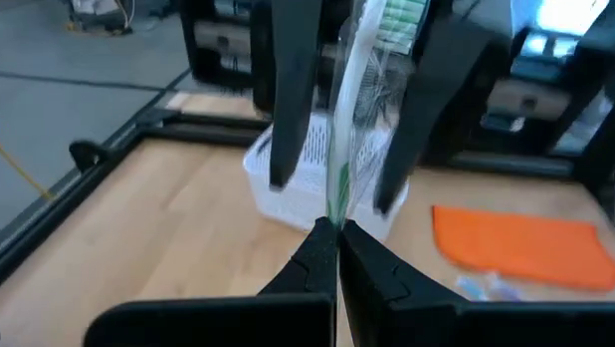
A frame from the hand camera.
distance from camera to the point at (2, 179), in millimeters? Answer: I'd say 1750 mm.
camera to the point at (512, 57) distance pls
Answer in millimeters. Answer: The point at (512, 57) sits about 138 mm away.
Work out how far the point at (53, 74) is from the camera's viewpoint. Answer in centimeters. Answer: 278.1 cm from the camera.
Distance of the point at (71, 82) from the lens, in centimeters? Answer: Approximately 267.2 cm.
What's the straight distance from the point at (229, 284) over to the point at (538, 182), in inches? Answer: Best guess: 18.4 in.
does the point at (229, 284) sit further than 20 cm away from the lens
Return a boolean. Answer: True
